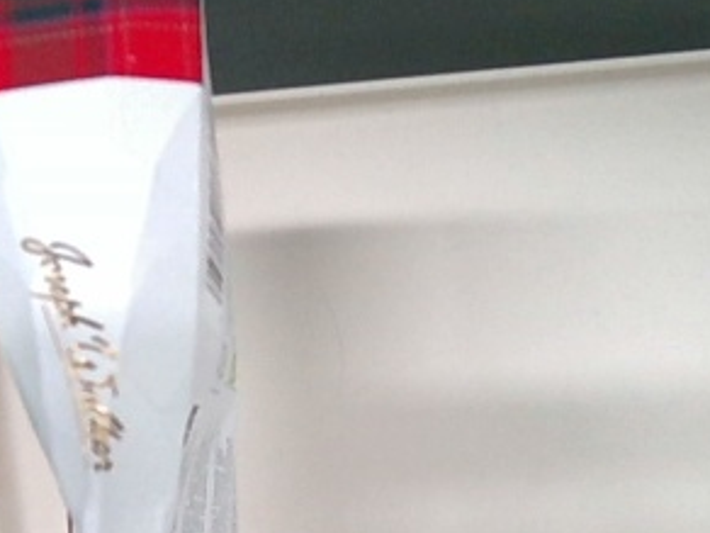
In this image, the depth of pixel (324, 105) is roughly 326mm.
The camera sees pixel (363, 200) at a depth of 327mm.
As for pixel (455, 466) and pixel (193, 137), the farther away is pixel (455, 466).
